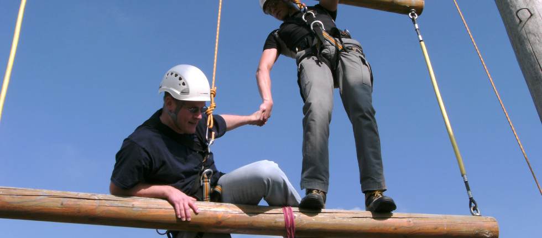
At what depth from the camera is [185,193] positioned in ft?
11.3

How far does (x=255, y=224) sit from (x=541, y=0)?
2633mm

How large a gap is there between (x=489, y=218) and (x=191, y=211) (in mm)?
1957

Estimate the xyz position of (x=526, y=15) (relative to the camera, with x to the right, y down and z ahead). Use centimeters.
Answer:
(185, -75, 391)

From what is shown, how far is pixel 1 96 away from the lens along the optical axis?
10.2 feet

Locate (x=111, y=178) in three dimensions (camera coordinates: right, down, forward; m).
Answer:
(-0.96, 0.36, 3.26)

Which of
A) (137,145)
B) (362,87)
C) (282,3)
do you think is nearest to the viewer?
(137,145)

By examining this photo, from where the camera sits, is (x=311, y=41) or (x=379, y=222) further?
(x=311, y=41)

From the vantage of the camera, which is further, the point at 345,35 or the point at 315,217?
the point at 345,35

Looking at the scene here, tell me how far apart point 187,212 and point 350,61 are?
1652 mm

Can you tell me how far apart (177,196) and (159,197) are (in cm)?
13

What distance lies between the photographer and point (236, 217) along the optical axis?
10.9ft

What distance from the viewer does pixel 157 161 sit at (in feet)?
10.9

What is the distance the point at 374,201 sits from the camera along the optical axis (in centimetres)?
338

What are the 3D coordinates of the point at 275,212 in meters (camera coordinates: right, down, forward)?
(0.03, 0.59, 3.39)

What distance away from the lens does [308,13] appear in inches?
167

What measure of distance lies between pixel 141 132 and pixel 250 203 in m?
0.82

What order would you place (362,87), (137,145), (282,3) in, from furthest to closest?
(282,3) > (362,87) > (137,145)

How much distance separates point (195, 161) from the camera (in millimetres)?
3561

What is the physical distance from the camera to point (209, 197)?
3.48 m

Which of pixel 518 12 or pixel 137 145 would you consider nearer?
pixel 137 145

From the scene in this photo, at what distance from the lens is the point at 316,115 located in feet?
11.6

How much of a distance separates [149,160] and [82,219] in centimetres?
52
